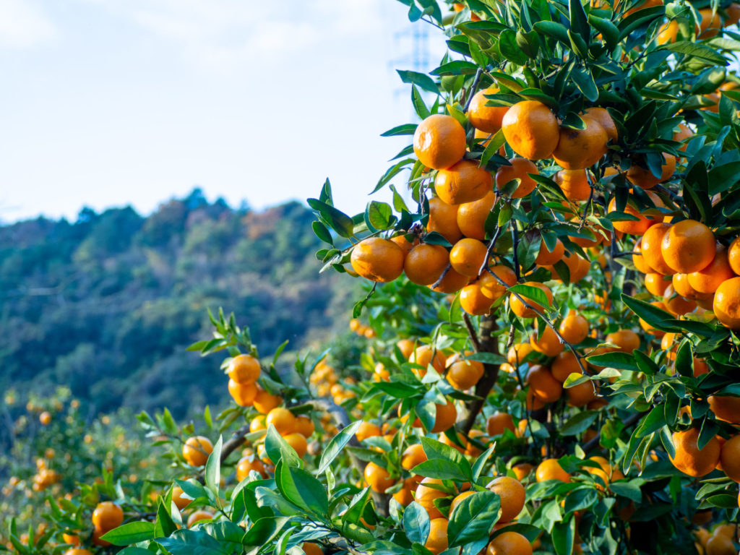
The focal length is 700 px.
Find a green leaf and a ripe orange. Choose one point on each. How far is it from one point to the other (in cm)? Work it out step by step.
Green leaf: at (472, 518), depth ≈ 74.9 cm
Ripe orange: at (530, 129), depth ≈ 73.6 cm
Gap in the image plane ≈ 41.6 cm
Depth gap = 74.9 − 73.6 = 1.3 cm
Straight-line distance = √(gap in the image plane² + depth gap²) = √(41.6² + 1.3²) = 41.6 cm
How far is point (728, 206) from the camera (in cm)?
80.4
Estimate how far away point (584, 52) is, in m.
0.758
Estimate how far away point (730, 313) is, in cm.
77.2
